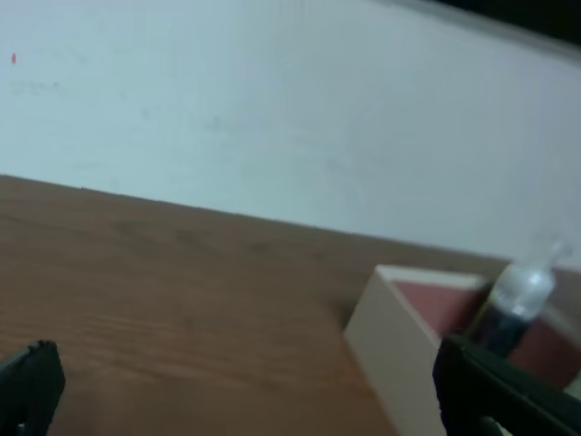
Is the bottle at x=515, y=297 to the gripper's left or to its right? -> Aligning the TCP with the bottle at x=515, y=297 requires a shift to the right.
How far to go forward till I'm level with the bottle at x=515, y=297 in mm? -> Measured along the approach axis, the fingertips are short of the bottle at x=515, y=297 by 237 mm.
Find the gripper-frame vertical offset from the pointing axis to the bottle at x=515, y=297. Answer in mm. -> The up/down move of the end effector in its own frame that lines it up with the bottle at x=515, y=297 is 163 mm down.
